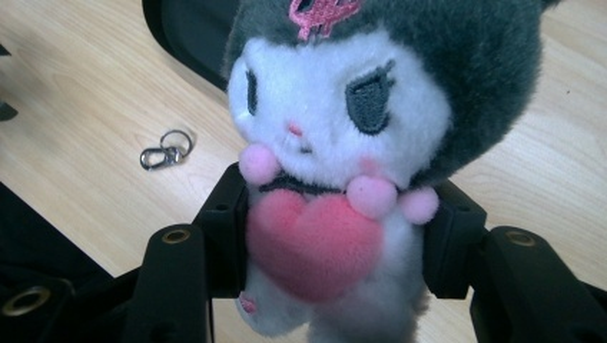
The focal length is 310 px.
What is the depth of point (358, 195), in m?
0.071
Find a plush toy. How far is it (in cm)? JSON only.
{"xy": [380, 87], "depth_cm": 6.1}
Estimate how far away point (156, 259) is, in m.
0.062
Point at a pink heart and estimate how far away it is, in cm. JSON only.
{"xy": [312, 239], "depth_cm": 7.3}
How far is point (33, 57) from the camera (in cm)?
35.1
